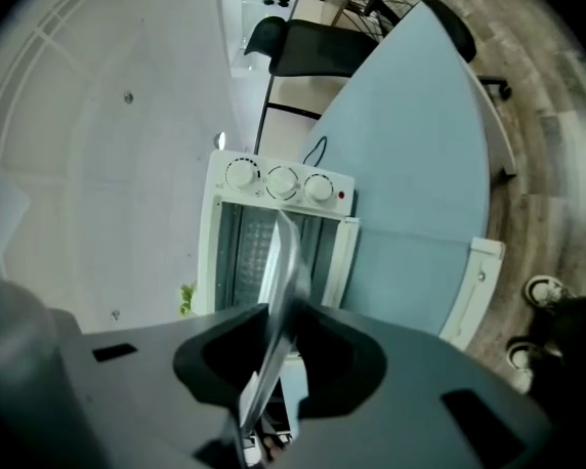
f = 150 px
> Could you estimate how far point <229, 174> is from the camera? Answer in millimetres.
about 210 mm
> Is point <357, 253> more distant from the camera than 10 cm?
yep
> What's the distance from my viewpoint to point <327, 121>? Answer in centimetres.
about 48.1 cm
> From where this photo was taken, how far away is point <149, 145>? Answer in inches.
about 84.2 in
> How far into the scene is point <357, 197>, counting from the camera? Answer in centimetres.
about 29.8 cm
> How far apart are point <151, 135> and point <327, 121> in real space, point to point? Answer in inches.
about 149.2 in
